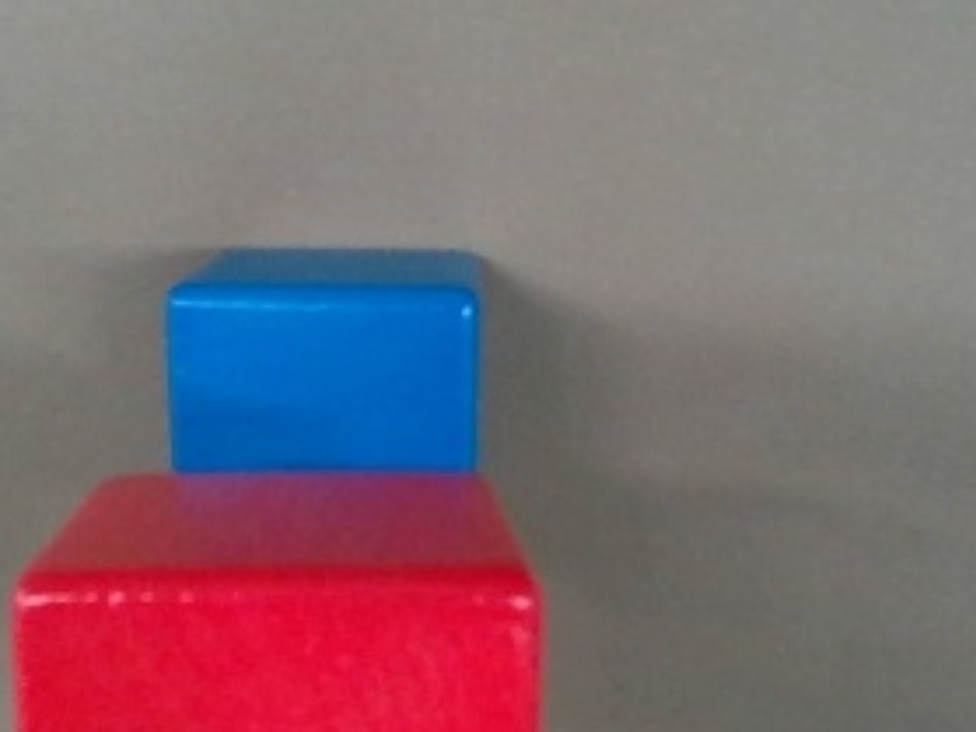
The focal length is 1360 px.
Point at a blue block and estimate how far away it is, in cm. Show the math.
Location: (320, 366)
Opposite edges: (166, 360), (481, 360)
Size in pixels = 481 - 166 = 315 px
True size ≈ 5.2 cm
Distance from the camera = focal length × true size / size in pixels = 1360 × 5.2 / 315 = 22.5 cm
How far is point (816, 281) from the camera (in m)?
0.26
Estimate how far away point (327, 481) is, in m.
0.18
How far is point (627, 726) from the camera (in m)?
0.28
